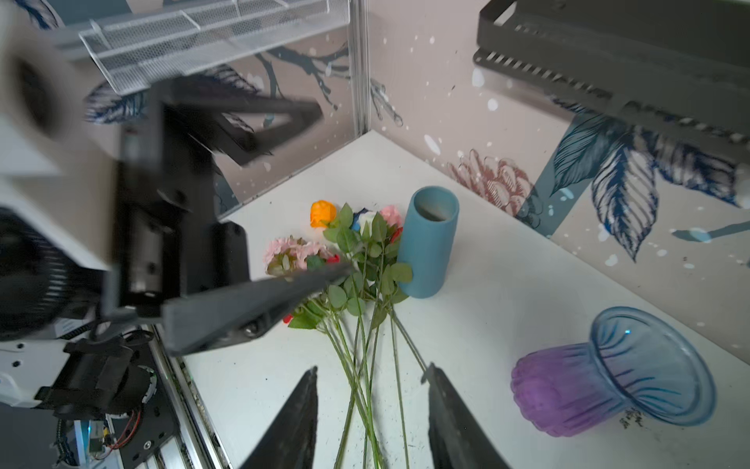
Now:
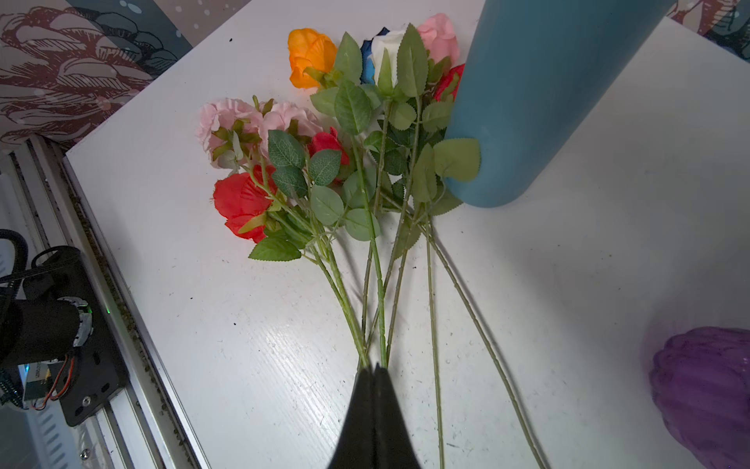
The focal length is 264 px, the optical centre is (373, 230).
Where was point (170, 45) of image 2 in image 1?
[226, 201]
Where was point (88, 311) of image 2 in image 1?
[154, 375]
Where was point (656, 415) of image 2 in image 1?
[518, 410]
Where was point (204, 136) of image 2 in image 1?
[269, 256]
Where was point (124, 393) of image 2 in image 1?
[174, 440]
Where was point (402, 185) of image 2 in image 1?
[375, 286]
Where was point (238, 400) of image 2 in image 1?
hidden
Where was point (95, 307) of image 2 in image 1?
[158, 374]
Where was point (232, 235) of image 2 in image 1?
hidden
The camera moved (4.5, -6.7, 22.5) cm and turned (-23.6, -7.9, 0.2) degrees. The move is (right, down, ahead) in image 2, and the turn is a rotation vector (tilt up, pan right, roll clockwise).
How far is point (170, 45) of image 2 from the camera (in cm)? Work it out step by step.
In image 1: (226, 201)
Lens distortion: small, but non-square pixels can throw off triangulation
Depth by eye ≈ 45.4 cm
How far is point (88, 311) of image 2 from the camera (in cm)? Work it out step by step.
In image 1: (154, 375)
Lens distortion: small, but non-square pixels can throw off triangulation
Depth by eye ≈ 31.7 cm
